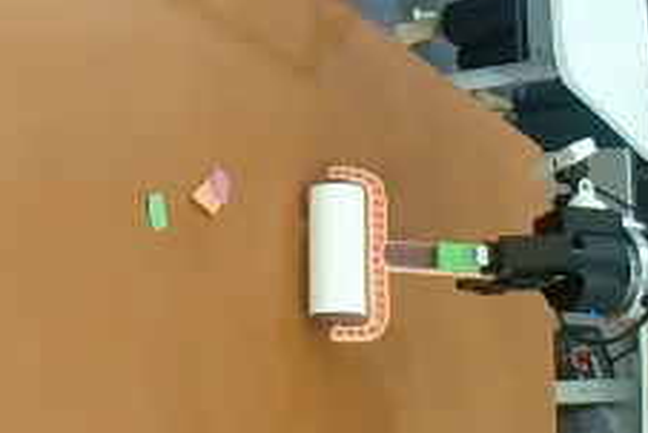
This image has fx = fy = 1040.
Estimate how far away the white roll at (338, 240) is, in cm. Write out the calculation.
Real span ≈ 10.6 cm
Opposite edges: (338, 182), (338, 322)
Span in the image = 322 - 182 = 140 px
Depth = focal length × real span / span in the image = 1040 × 10.6 / 140 = 78.7 cm
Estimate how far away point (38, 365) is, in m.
0.518
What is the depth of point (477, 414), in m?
1.084
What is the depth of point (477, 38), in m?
2.479
